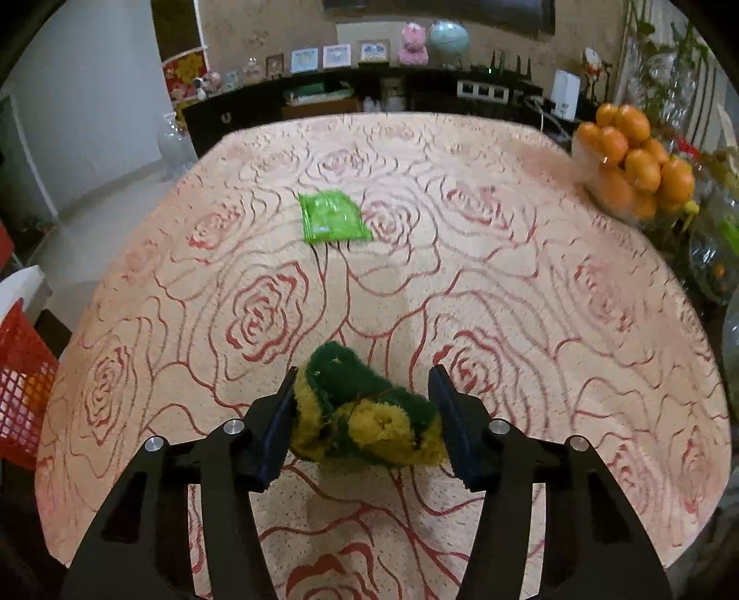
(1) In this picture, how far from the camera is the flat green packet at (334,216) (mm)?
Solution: It's about 211 mm away.
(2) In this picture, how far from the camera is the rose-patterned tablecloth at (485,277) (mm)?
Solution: It's about 187 mm away.
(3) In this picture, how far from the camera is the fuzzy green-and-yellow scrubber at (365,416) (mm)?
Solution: It's about 85 mm away.
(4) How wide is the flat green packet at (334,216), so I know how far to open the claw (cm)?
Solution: Close to 4.6 cm.
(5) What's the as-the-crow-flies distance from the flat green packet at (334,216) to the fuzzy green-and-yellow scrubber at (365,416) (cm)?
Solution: I get 16.4 cm.
